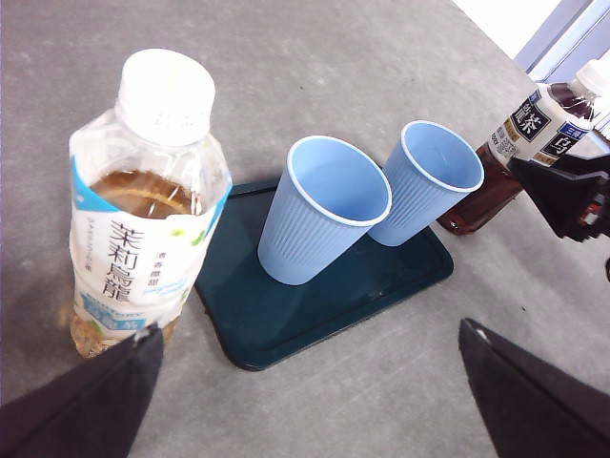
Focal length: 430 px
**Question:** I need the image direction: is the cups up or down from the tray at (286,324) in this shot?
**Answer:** up

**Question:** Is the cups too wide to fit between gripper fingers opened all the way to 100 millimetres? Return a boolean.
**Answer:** False

